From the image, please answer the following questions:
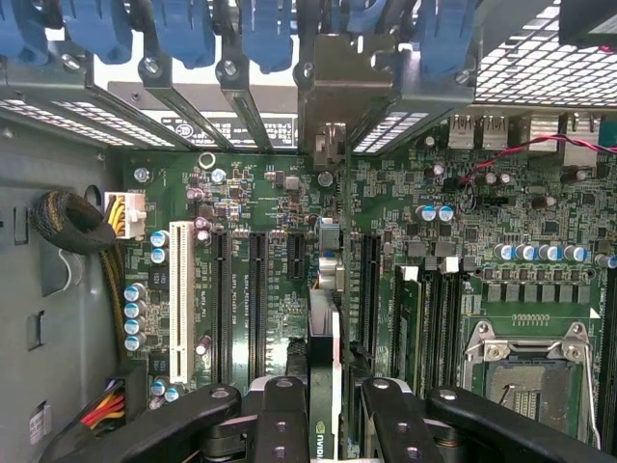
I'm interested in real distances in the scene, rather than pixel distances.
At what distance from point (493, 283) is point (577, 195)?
6.9 centimetres

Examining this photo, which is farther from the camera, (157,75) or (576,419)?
(576,419)

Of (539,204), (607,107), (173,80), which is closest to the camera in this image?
(173,80)

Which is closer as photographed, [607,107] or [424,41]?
[424,41]

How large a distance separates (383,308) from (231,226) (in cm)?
9.6

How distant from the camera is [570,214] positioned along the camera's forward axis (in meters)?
0.214

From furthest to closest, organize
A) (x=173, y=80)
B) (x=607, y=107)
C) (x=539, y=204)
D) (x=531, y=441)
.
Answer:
1. (x=539, y=204)
2. (x=607, y=107)
3. (x=173, y=80)
4. (x=531, y=441)

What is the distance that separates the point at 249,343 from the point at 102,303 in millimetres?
81

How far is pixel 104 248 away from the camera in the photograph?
0.164 metres

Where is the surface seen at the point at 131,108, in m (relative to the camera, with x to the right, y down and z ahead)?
(-0.057, -0.041, 0.123)

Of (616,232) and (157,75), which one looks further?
(616,232)

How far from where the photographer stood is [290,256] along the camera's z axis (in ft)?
0.689

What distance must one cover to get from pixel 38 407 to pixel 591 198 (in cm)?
29.3

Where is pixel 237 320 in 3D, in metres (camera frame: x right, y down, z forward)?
(-0.039, 0.047, 0.213)

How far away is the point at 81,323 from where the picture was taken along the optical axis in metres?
0.182

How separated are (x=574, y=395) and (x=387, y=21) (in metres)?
0.238

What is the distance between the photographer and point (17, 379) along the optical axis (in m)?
0.142

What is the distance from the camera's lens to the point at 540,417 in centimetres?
22.0

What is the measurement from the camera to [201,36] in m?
0.086

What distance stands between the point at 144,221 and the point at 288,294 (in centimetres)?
8.8

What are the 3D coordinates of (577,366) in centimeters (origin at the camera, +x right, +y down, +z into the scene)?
(15.8, 7.6, 21.9)

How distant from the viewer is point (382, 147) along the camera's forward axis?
18.1cm

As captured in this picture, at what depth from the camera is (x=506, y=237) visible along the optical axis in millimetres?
214
